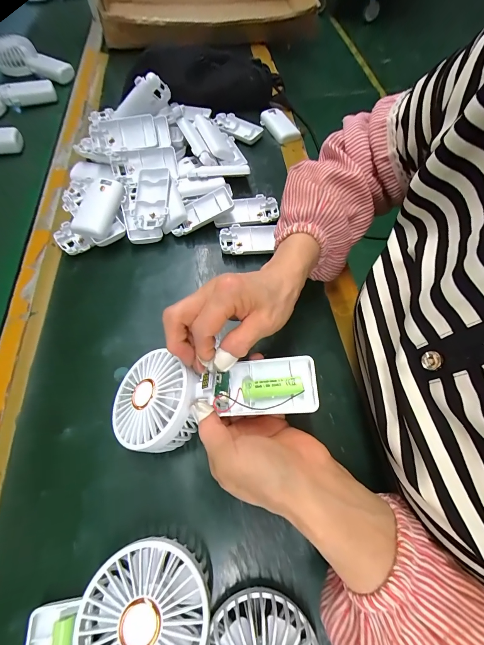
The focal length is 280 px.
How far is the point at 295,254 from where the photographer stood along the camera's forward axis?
0.258 metres

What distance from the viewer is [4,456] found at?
0.264m

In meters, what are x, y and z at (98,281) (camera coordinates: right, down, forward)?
(-0.186, -0.053, 0.371)

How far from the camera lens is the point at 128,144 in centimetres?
43.4

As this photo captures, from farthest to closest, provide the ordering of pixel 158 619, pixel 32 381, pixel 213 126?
pixel 213 126 → pixel 32 381 → pixel 158 619

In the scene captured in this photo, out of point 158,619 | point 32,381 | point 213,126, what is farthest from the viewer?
point 213,126

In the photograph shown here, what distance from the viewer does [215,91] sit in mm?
556

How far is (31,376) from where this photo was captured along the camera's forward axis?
0.985 feet

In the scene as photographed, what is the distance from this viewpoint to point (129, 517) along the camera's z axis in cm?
24.6

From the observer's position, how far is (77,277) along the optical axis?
0.372m

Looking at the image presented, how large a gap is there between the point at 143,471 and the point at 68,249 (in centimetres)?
29.7

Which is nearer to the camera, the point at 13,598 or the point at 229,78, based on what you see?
the point at 13,598

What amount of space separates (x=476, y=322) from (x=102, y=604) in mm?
301

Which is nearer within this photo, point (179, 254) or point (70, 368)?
point (70, 368)

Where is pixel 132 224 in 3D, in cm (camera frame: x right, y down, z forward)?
(-14.9, -13.3, 39.0)

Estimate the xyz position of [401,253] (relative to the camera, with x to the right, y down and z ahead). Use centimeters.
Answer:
(13.1, -5.6, 23.3)

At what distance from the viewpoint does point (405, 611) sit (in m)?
0.149

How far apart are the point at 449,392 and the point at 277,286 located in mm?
134

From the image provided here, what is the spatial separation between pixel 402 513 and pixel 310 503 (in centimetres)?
6.9

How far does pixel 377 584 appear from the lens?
0.156 m

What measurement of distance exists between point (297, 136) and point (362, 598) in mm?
616

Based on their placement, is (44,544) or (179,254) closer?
(44,544)

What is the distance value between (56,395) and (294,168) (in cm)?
34.1
